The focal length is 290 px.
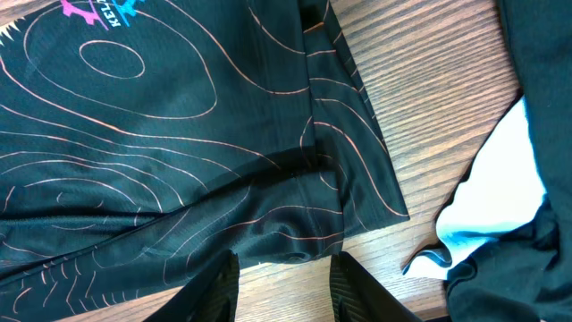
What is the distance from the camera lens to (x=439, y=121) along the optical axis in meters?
0.15

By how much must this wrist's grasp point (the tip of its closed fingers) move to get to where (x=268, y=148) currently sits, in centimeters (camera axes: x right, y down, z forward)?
(-0.8, -4.1, 5.8)

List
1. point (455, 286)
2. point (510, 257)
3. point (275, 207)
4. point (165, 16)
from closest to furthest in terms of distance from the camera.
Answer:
point (165, 16)
point (275, 207)
point (510, 257)
point (455, 286)

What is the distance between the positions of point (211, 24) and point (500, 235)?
0.22 metres

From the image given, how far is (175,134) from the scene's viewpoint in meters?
0.15

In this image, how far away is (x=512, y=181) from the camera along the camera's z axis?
0.17 meters

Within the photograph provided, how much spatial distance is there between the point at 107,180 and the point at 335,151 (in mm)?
128

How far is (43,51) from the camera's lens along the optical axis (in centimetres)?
12.2

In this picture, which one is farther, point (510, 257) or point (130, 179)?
point (510, 257)

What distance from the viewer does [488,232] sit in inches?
7.74

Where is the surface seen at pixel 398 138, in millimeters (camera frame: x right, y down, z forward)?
(62, -12, 156)

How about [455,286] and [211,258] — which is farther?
[455,286]

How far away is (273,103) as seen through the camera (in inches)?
5.44

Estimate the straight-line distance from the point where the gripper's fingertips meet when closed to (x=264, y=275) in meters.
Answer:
0.14

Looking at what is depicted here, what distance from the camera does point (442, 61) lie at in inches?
5.23

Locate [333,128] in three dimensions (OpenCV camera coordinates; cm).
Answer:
(2.5, -1.6, 14.7)

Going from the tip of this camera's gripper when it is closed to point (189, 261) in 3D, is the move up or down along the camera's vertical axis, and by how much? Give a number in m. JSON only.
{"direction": "down", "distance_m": 0.031}

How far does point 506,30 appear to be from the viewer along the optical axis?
12.4 centimetres

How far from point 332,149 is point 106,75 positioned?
11.4 centimetres

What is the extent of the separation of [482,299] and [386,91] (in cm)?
20.2

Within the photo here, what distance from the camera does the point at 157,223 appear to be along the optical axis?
17.5 cm

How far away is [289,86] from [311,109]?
0.02 m

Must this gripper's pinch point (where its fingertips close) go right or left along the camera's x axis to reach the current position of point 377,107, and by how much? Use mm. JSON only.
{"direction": "right", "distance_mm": 47}

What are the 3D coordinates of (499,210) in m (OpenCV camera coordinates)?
(0.139, 0.033, 0.186)

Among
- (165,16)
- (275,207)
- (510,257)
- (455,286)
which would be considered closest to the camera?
(165,16)

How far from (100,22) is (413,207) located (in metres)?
0.19

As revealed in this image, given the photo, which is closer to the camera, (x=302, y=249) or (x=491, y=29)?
(x=491, y=29)
